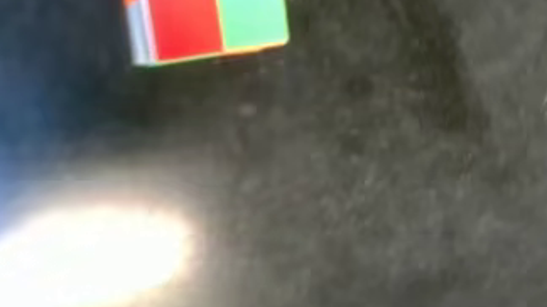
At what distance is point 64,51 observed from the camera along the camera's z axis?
0.219m

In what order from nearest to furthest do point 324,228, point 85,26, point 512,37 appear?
point 85,26 → point 324,228 → point 512,37

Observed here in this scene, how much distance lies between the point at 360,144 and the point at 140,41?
0.117 m

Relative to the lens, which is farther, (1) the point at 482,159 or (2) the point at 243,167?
(1) the point at 482,159

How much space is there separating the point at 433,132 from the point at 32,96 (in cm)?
18.7

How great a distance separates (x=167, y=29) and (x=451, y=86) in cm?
15.7

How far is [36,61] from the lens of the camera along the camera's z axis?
215 mm

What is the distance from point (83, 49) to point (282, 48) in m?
0.087

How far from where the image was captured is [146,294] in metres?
0.241

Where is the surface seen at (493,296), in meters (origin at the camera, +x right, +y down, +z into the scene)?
(0.114, 0.075, 0.306)

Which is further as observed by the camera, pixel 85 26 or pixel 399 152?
pixel 399 152

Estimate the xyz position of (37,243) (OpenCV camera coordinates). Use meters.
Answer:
(-0.100, 0.038, 0.223)

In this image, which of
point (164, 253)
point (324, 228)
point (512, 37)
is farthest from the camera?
point (512, 37)

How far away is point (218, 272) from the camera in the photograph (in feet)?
0.826

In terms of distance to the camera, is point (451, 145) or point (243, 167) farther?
point (451, 145)

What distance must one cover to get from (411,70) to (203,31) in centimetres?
12.4

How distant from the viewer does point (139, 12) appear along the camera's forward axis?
7.47 inches

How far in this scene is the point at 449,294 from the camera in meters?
0.296

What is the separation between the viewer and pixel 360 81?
265 millimetres

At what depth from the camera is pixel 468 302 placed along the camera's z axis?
301mm

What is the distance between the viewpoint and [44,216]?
223 millimetres

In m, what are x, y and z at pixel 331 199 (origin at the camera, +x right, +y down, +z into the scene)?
(0.026, 0.022, 0.267)

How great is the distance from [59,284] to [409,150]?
0.572ft
